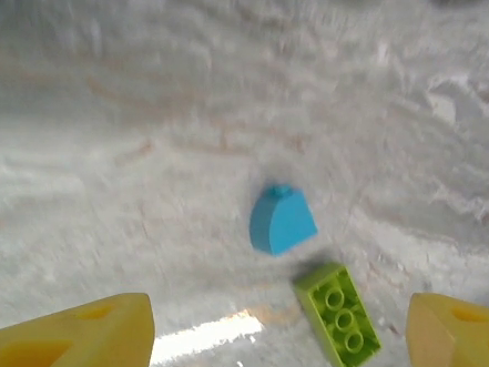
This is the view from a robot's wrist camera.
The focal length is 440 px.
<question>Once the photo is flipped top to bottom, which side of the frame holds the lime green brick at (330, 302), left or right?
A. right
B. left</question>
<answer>A.</answer>
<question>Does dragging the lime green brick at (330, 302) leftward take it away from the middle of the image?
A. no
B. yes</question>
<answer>A.</answer>
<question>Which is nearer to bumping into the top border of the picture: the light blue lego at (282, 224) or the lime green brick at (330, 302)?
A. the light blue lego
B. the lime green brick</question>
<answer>A.</answer>
